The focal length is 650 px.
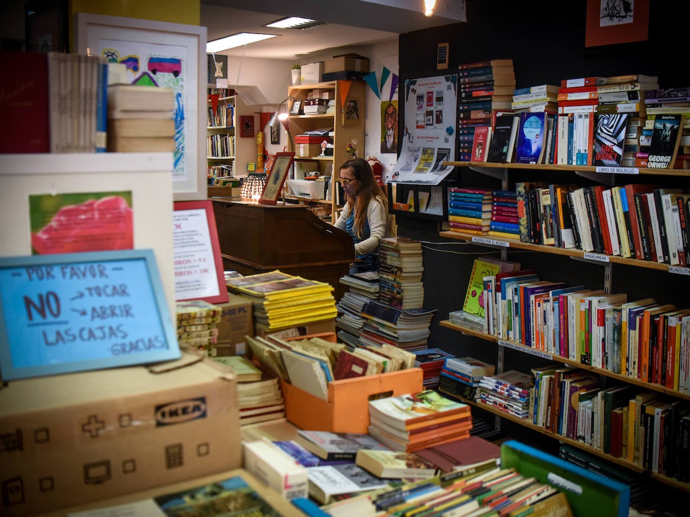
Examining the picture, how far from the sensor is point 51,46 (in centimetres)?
239

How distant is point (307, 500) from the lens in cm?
148

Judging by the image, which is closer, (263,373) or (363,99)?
(263,373)

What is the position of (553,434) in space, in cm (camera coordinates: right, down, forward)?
(108, 91, 334)

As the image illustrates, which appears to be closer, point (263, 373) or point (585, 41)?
point (263, 373)

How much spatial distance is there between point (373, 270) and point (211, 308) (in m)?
3.04

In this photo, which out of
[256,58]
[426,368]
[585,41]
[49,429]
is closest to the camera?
[49,429]

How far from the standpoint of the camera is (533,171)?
3.78m

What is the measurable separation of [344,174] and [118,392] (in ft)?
13.1

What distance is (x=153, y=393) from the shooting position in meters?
1.43

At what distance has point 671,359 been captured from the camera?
2.81m

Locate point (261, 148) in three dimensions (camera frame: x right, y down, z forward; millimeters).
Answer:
(-1125, -1483, 8745)

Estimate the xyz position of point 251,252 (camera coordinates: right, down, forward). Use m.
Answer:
(-0.61, -0.04, 4.22)

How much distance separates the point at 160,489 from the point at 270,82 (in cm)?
751

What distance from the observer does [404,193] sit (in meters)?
4.78

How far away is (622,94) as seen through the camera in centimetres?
300

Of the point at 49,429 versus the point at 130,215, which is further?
the point at 130,215

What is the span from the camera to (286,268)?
4.16m

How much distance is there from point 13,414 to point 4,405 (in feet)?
0.16

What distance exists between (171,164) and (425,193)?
309cm

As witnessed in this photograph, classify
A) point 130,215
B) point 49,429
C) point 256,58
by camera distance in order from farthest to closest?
point 256,58
point 130,215
point 49,429

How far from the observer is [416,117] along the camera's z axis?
15.0 feet

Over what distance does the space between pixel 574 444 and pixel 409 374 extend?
1564 millimetres
